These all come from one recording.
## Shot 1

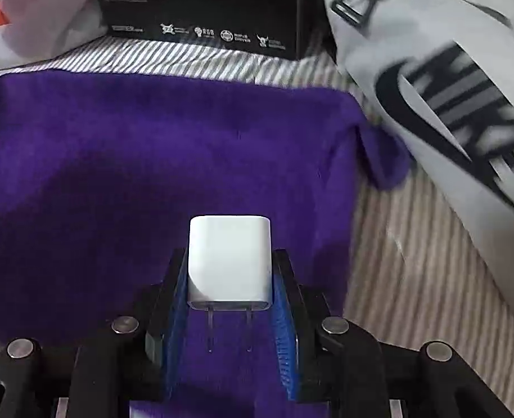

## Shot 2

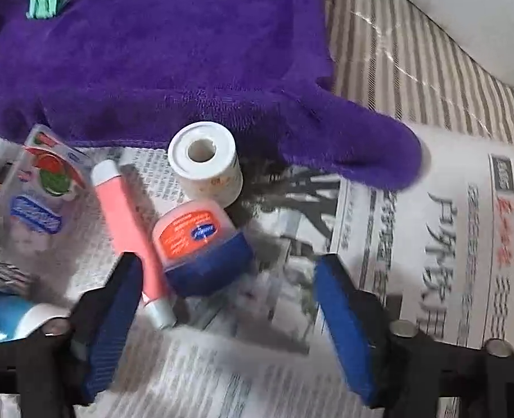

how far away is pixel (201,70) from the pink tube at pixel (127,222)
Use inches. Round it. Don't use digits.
Four inches
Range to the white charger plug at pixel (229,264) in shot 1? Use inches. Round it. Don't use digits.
Four inches
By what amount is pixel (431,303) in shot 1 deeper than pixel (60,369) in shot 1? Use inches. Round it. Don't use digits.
Five inches
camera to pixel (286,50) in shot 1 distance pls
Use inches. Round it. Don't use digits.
Eleven inches
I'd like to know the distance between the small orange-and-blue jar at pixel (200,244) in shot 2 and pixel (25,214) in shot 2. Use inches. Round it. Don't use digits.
Three inches
